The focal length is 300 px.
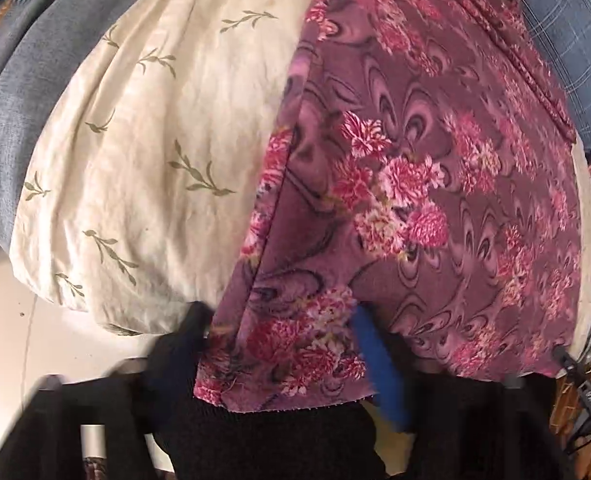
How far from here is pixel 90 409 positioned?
5.0cm

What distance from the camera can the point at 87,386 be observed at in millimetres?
58

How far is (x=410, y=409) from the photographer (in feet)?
0.223

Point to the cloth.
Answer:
[417, 165]

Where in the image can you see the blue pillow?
(586, 34)

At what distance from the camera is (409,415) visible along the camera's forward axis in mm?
67
